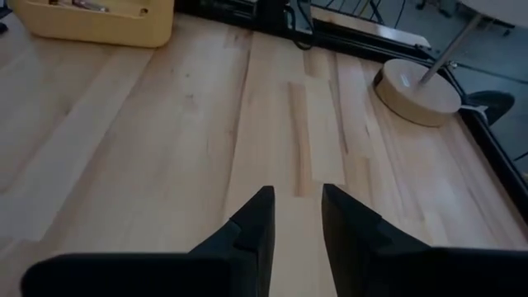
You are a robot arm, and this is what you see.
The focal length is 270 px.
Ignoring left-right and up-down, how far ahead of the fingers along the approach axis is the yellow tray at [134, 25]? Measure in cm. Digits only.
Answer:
28.8
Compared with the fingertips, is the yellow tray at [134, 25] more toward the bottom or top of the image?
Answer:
top
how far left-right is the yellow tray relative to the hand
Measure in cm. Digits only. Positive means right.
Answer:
-18.2
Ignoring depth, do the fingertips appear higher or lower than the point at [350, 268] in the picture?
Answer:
higher
